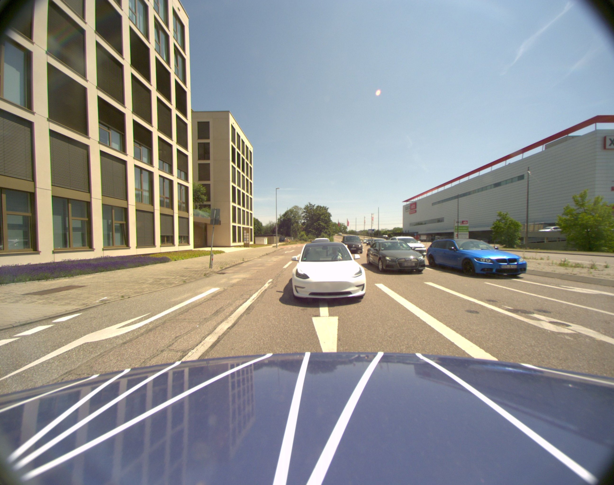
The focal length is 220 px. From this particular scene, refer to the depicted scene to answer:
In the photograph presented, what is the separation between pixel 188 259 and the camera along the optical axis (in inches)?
677

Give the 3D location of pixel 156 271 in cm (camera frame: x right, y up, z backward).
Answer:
(-832, -145, -1179)

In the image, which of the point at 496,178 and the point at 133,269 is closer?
the point at 133,269

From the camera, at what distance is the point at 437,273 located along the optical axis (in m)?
9.68

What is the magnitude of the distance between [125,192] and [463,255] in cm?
2179

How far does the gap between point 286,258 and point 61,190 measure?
14.6 meters

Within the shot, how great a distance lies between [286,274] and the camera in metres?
10.4

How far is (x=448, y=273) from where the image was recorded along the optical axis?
9927mm

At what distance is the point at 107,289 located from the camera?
25.4 ft

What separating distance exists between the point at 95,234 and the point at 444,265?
20.3 m

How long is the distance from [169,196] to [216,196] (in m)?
15.6

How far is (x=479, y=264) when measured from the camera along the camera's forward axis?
804 centimetres

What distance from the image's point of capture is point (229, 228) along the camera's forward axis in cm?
3682

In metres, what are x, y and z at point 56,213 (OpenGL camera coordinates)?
(-14.30, 1.80, -12.27)

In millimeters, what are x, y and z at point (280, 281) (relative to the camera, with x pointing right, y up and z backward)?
(-1144, -1493, -8755)

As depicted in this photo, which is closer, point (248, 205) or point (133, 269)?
point (133, 269)

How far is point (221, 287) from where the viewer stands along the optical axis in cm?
816

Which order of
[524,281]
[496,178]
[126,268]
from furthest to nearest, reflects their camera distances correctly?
[496,178] → [126,268] → [524,281]

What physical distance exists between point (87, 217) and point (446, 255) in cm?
2056

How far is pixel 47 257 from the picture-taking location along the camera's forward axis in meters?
11.3

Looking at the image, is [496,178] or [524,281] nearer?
[524,281]

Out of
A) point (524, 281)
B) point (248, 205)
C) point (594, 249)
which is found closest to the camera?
point (524, 281)

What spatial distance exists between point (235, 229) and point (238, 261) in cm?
2402
